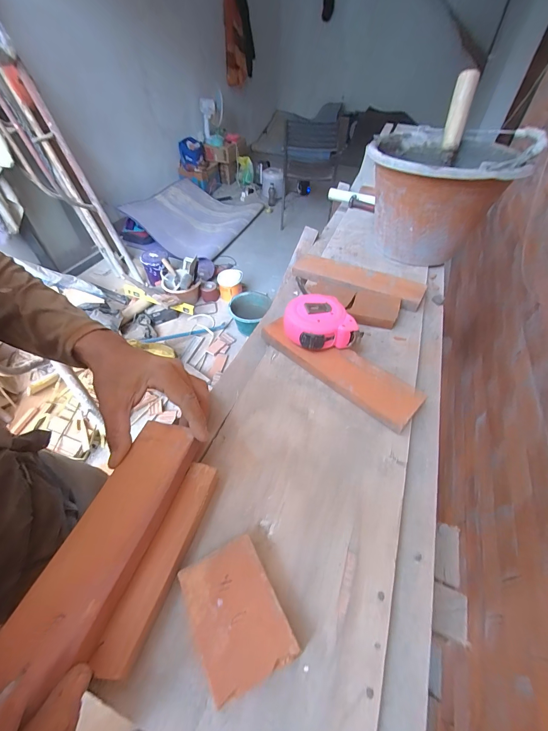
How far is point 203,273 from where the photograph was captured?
87.17 inches

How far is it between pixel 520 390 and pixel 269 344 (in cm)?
64.8

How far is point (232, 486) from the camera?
0.307 m

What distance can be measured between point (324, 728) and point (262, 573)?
9.4cm

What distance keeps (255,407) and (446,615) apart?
0.275m

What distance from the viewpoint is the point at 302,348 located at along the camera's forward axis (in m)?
0.412

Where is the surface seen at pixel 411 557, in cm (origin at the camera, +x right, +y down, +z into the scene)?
(12.1, 16.9, 27.1)

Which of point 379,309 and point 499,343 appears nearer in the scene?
point 379,309

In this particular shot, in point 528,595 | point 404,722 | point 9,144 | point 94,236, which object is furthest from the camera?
point 94,236

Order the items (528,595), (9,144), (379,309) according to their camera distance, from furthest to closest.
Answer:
(9,144) → (528,595) → (379,309)

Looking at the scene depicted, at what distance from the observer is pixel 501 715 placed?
48.1 cm

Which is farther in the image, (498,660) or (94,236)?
(94,236)

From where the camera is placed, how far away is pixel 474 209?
0.511 meters

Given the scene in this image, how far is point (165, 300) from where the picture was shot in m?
1.877

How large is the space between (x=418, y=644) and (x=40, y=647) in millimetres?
259

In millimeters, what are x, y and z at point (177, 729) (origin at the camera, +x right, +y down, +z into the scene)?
(-64, 240, 203)

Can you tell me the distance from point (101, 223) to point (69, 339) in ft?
6.974

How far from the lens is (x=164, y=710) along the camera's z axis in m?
0.209

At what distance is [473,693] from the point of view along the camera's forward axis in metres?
0.558

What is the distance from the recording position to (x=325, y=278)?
54.2cm

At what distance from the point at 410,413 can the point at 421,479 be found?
0.223ft

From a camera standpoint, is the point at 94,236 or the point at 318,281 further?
the point at 94,236

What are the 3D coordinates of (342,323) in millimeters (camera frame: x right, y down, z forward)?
(88, -54, 393)
